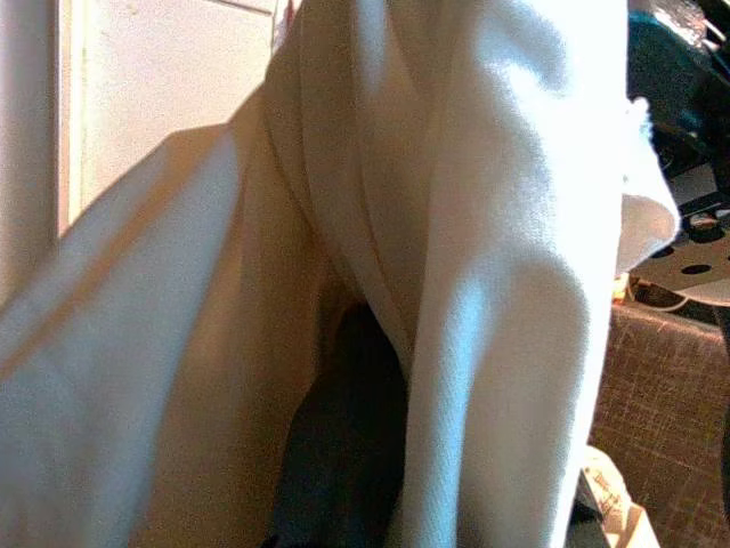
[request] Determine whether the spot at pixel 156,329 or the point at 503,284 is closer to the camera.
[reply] point at 503,284
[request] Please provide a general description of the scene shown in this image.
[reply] A large piece of pale fabric hangs in folds across most of the view, with bright light falling on its right side and a dark area beneath it. A light-coloured panelled surface is visible behind it at the upper left. Dark equipment and a brown textured surface can be seen on the right.
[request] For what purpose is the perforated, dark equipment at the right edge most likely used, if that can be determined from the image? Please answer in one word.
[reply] Unclear
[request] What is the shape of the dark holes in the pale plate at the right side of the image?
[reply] Round or oval
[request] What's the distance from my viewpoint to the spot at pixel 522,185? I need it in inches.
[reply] 2.2
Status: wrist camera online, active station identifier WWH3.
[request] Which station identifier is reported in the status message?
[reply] The reported station identifier is WWH3.
